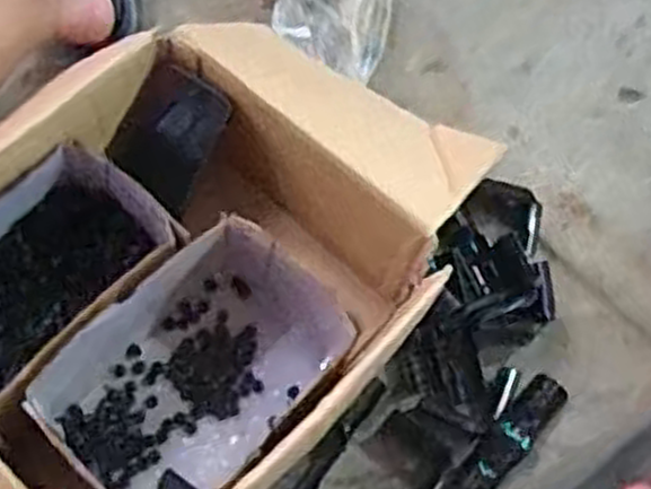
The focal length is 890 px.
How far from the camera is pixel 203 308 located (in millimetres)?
726

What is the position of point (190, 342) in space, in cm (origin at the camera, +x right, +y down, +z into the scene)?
(-11.0, 8.0, 72.0)

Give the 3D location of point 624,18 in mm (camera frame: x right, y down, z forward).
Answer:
(298, -227, 916)

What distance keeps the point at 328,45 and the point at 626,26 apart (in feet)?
0.99

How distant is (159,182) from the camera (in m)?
0.76

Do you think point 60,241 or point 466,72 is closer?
point 60,241

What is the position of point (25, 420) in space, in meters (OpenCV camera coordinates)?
(-0.207, 0.121, 0.603)

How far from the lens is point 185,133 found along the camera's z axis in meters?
0.73

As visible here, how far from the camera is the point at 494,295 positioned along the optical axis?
772 mm

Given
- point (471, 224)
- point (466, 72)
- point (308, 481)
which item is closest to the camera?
point (308, 481)

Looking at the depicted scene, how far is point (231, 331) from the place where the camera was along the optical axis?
0.73 meters

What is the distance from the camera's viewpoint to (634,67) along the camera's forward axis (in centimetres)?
89.3

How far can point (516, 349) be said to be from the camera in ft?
2.53

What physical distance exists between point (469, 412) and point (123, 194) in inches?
13.12

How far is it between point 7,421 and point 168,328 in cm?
15.9

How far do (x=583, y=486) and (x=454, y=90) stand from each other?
399 mm

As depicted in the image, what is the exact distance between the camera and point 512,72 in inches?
35.06

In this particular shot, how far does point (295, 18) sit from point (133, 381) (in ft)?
1.27

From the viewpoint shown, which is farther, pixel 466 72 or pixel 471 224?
pixel 466 72

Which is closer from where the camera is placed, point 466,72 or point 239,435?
point 239,435

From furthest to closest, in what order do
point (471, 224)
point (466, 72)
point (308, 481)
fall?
point (466, 72) > point (471, 224) > point (308, 481)

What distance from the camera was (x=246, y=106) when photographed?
0.68 metres

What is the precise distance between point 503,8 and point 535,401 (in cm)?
40.4
